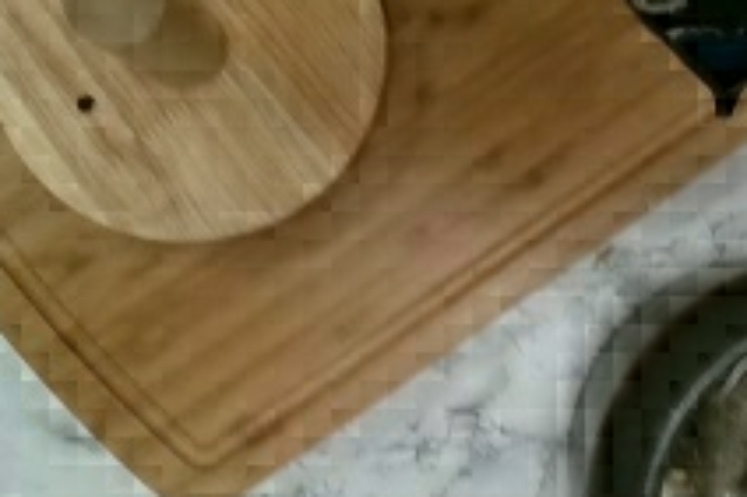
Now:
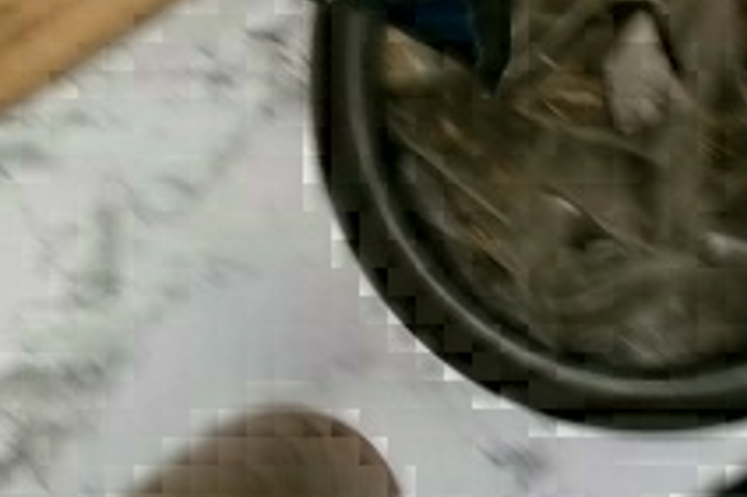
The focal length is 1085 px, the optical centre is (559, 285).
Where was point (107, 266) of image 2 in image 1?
out of view
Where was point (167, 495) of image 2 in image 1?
out of view
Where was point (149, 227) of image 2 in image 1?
out of view
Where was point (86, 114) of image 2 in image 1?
[306, 488]
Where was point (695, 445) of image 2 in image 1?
out of view
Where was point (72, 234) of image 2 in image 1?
out of view
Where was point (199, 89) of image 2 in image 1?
[404, 458]
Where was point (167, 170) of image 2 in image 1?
out of view
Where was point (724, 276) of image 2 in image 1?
out of view
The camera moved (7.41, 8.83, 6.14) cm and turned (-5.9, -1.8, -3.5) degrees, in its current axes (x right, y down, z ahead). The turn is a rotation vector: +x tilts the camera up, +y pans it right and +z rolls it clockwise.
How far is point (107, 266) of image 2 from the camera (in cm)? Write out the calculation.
In image 1: out of view, so can't triangulate
Depth by eye ~ 38.6 cm
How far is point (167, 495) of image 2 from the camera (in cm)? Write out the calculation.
In image 1: out of view, so can't triangulate
Depth by eye ~ 29.6 cm
